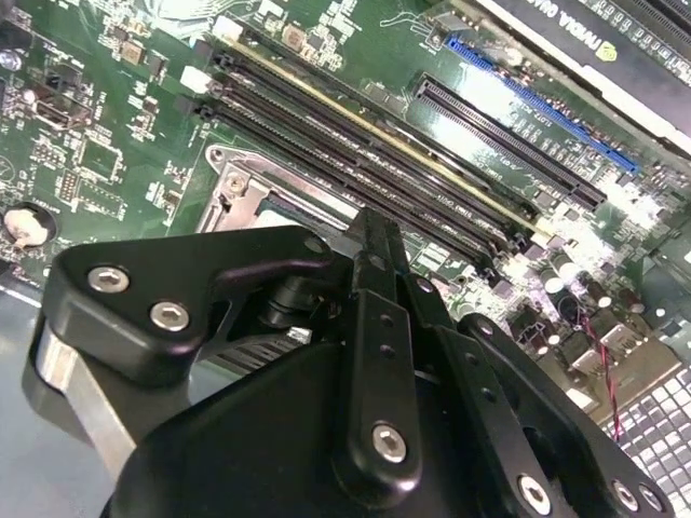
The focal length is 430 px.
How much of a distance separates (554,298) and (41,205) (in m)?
0.253

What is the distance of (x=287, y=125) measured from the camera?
17.4cm

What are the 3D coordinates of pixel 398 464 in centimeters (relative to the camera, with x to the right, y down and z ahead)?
(0.8, 3.0, 6.1)

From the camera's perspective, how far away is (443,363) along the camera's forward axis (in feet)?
0.304

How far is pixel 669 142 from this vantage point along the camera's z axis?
0.341 feet

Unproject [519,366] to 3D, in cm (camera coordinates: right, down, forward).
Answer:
(4.4, 2.8, 10.7)

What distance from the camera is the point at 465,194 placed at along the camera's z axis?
18.4 centimetres

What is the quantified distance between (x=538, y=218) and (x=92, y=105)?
0.626 feet

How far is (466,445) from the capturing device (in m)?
0.075

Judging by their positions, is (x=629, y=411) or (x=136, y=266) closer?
(x=136, y=266)

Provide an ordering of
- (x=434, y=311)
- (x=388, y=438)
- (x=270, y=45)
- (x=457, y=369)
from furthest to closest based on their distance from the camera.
(x=270, y=45), (x=434, y=311), (x=457, y=369), (x=388, y=438)

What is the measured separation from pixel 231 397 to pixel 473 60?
142mm

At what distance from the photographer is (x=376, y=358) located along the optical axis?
0.079 m

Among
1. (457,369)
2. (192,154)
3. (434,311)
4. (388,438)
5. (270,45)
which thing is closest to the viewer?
(388,438)

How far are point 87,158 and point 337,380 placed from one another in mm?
172

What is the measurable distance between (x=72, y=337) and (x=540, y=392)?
9.7 cm

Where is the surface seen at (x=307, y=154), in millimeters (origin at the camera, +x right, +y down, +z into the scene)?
(-15, -43, 179)

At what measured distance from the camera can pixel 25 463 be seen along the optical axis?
29.0 cm

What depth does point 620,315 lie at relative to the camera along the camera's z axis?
7.93 inches

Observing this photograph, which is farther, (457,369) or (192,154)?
(192,154)

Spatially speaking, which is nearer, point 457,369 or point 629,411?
point 457,369

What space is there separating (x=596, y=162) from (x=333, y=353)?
0.152 meters

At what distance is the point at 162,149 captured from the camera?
0.610 feet
